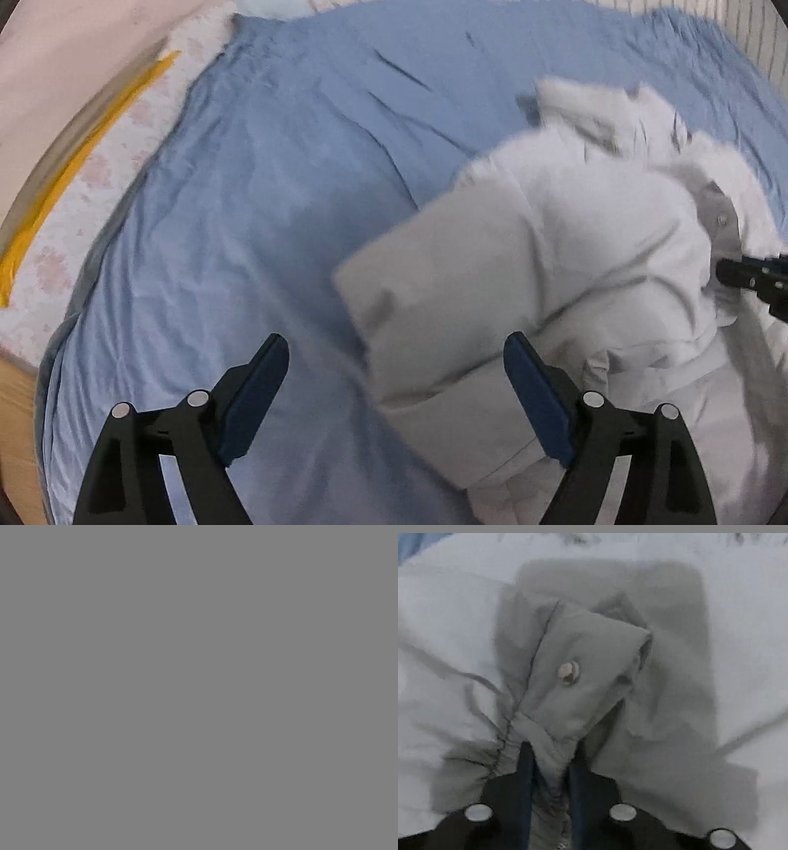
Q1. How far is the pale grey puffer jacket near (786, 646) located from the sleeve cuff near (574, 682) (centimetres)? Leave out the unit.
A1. 11.2

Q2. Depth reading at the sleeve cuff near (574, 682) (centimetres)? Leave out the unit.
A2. 12.3

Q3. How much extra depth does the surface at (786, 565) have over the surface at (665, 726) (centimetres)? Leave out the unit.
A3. 2.4

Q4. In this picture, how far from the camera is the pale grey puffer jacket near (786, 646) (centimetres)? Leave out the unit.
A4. 14.8

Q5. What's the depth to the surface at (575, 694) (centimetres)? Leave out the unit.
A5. 12.1

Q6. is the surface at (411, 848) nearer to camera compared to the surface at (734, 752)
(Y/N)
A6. Y

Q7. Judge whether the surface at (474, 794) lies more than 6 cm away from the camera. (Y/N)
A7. Y

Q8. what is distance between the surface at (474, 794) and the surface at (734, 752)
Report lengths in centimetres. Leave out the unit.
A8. 11.2

